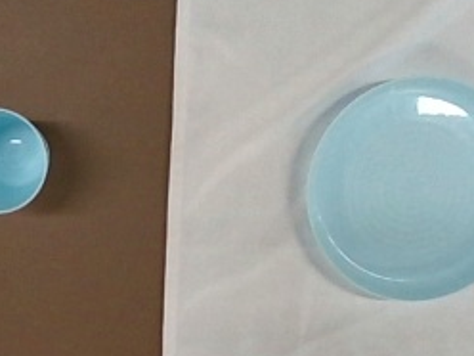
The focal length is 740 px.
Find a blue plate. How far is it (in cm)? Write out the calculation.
Location: (417, 190)
Opposite edges: (415, 79), (415, 299)
Span in the image = 299 - 79 = 220 px
Actual span ≈ 18.2 cm
Depth = focal length × actual span / span in the image = 740 × 18.2 / 220 = 61.2 cm
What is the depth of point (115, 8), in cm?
59.6
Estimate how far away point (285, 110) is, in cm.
60.7
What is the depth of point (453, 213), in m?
0.617
